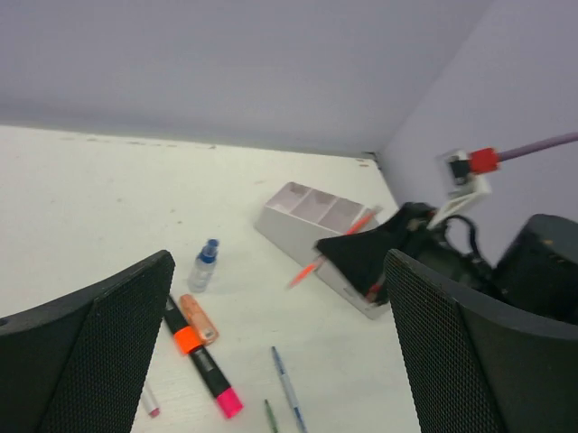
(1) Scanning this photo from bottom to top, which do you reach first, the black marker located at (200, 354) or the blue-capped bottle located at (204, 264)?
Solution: The black marker
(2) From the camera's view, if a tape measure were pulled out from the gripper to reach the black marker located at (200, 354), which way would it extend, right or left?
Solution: Left
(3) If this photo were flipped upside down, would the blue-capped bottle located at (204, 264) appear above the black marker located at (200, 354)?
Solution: No
